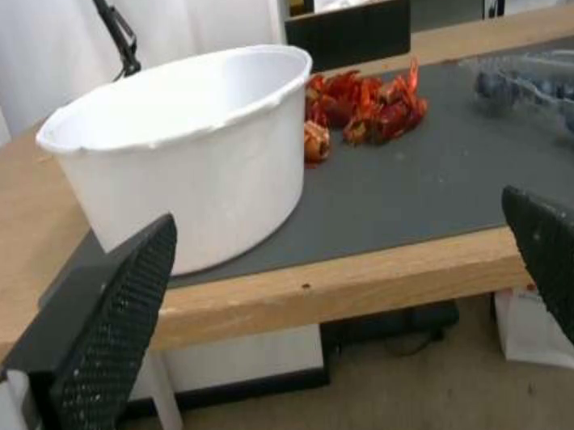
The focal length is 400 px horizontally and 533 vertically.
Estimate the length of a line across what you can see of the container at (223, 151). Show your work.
True size ≈ 17.3 cm
Opposite edges: (80, 203), (302, 123)
Size in pixels = √((302 − 80)² + (203 − 123)²) = 236 px
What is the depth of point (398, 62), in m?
0.699
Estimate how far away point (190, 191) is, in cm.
26.6
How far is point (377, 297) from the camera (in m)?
0.269
